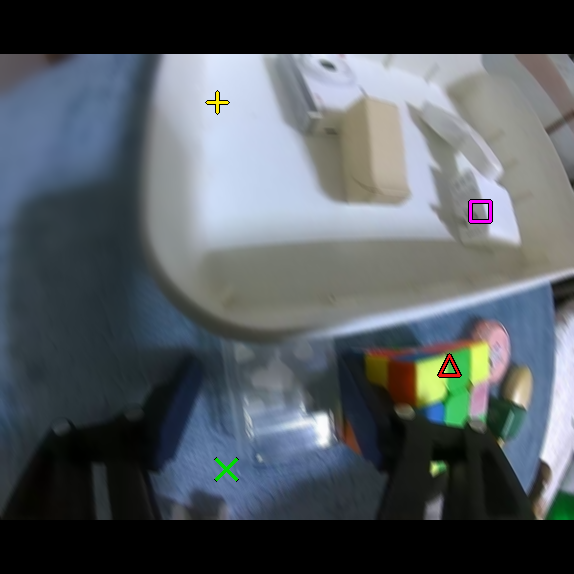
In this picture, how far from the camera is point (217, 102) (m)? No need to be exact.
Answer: 0.14 m.
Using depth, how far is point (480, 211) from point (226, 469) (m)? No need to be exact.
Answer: 0.22 m.
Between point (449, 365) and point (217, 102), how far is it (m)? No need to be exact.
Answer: 0.19 m.
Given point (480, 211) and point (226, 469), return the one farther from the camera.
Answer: Point (480, 211).
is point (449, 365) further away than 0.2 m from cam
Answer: No.
